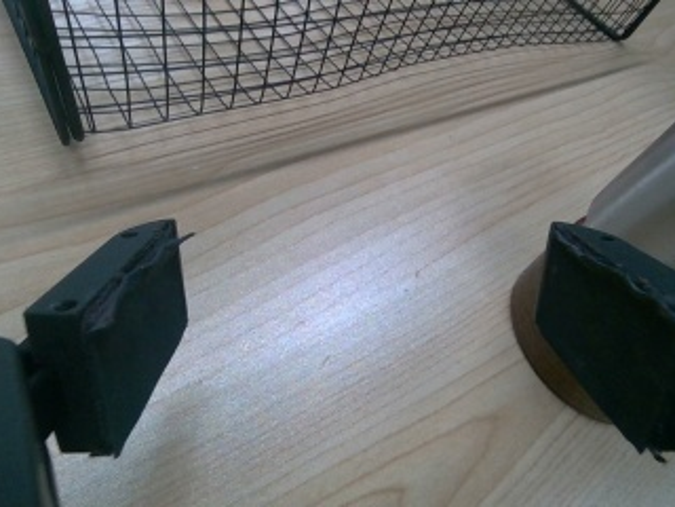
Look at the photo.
The basket @ column 309, row 53 has a depth from the camera of 22.9 cm.
From the look of it, pixel column 271, row 191 is 17.4 cm from the camera.
In the depth comparison of pixel column 435, row 328 and pixel column 429, row 66, the closer one is pixel column 435, row 328.
